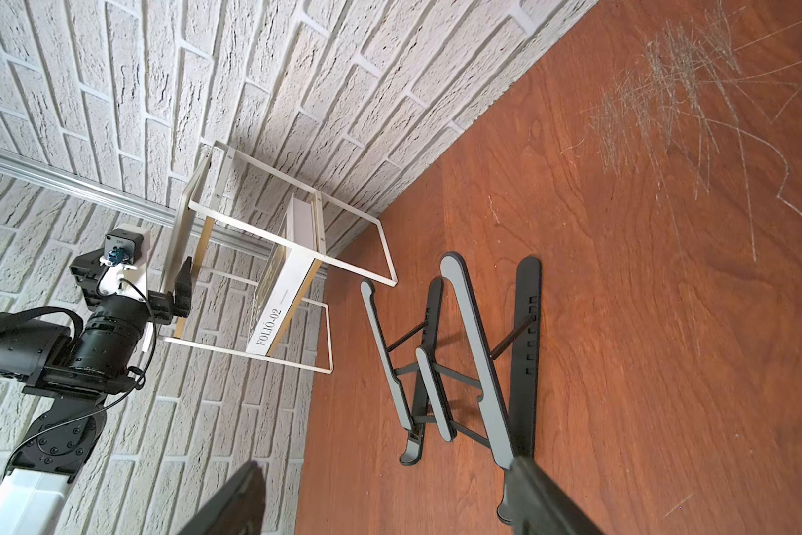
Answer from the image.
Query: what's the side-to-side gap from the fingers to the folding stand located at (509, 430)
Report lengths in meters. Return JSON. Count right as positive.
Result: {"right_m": 0.114}
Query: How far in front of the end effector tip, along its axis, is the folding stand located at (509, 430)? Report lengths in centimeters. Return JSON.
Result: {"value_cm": 16.9}
